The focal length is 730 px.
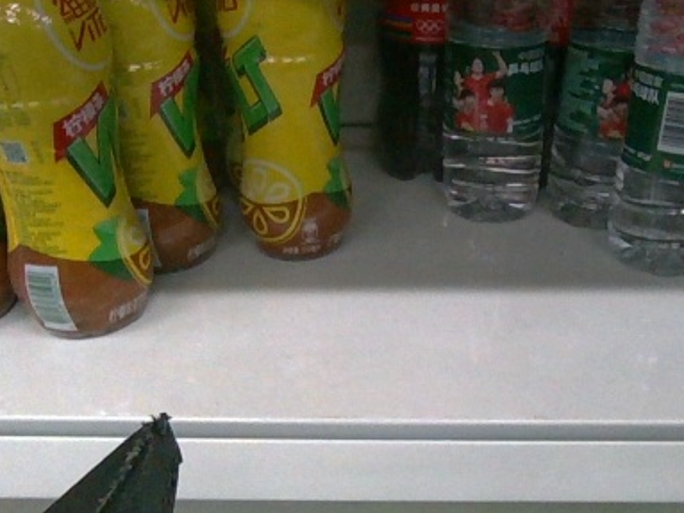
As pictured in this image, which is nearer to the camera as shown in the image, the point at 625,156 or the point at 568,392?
the point at 568,392

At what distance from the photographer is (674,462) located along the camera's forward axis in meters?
0.30

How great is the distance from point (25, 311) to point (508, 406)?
0.847 ft

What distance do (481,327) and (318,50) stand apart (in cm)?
16.7

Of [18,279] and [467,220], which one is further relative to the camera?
[467,220]

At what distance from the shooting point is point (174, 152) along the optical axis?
40.1 centimetres

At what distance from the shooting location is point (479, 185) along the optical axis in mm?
466

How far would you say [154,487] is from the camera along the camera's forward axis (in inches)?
3.63

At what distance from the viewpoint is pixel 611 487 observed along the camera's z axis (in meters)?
0.30

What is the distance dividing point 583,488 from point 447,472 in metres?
0.06

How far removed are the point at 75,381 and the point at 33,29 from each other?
0.509ft

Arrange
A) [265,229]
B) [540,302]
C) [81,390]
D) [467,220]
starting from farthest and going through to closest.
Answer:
[467,220] > [265,229] > [540,302] > [81,390]

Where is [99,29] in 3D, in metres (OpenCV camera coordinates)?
(-0.105, -0.098, 0.325)

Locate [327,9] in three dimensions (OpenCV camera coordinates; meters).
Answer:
(-0.007, -0.126, 0.376)

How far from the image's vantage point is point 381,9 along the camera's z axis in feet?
1.62

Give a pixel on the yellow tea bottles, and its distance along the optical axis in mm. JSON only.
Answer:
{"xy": [50, 131], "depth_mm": 320}

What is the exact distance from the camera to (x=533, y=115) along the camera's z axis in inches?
17.44

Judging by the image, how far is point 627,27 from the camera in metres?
0.40
